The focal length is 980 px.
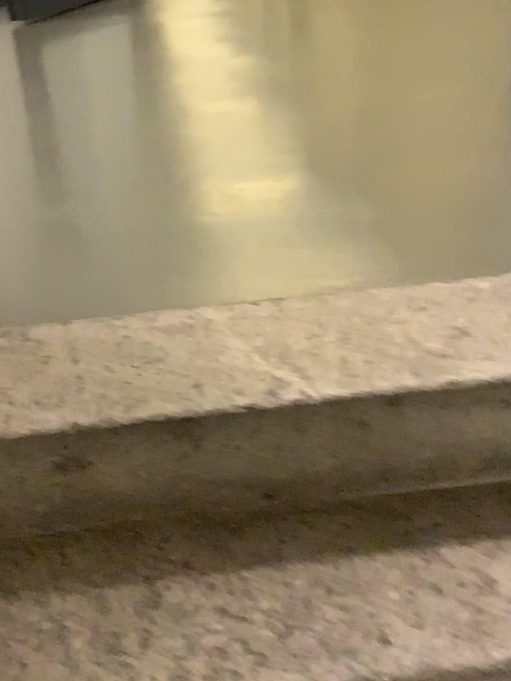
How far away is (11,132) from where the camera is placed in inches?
94.3

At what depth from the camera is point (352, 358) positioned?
128 centimetres

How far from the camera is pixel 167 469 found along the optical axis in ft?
3.91

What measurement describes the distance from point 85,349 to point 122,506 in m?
0.25

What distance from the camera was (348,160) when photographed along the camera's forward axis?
6.54 ft

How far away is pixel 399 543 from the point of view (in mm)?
1194

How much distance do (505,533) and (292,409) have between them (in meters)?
0.30

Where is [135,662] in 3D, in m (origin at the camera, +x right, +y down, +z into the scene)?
(-0.13, 0.34, 1.04)

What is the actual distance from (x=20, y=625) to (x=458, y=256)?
86 cm

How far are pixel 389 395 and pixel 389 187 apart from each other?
0.73 meters

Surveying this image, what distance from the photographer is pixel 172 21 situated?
3543mm

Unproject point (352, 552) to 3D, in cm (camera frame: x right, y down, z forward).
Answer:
(12, 25, 119)

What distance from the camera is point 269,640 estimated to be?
106 cm

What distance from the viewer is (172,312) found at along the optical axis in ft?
4.73

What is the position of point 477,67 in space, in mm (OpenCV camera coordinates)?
(593, -729, 2601)

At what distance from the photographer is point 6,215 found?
1.87 meters
